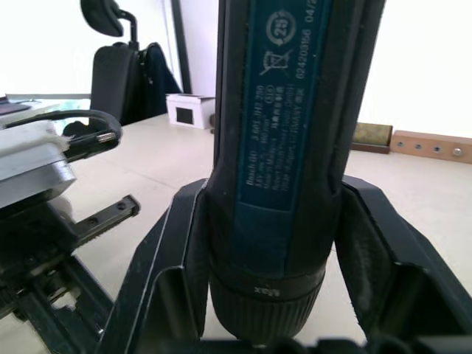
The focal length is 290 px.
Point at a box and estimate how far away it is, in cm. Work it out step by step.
Position in the image: (189, 110)
Endpoints: (188, 126), (191, 95)
Size in the image = sqrt((191 - 188)^2 + (126 - 95)^2) = 31 px
True size ≈ 7.9 cm
Depth = focal length * true size / size in the image = 290 * 7.9 / 31 = 73.9 cm
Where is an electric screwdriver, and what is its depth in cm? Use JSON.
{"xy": [296, 57], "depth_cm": 5.8}
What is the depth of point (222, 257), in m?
0.081
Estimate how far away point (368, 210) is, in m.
0.066
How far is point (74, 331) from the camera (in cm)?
12.2
